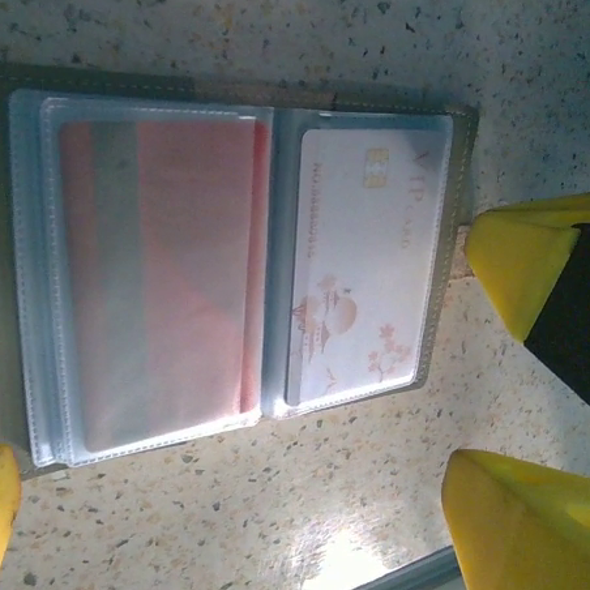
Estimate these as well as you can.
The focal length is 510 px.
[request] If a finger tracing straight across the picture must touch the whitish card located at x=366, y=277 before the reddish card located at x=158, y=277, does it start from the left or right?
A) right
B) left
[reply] A)
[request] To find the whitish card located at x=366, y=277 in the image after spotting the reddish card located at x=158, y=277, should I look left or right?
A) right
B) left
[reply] A)
